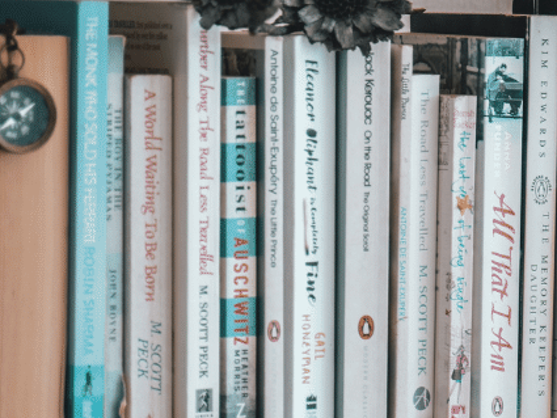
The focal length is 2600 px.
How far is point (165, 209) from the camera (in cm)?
125.2
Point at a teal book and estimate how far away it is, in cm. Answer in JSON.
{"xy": [83, 188], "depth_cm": 122.7}
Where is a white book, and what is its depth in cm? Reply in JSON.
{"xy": [192, 189], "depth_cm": 124.5}
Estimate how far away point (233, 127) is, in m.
1.258
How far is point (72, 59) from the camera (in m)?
1.221
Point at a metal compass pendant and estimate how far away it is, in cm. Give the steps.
Pixel: (16, 101)
Opposite edges: (5, 22), (22, 153)
Span in pixels = sqrt((22 - 5)**2 + (153 - 22)**2) = 132 px
Actual span ~ 6.1 cm
Distance = focal length * actual span / span in pixels = 2600 * 6.1 / 132 = 120.2 cm
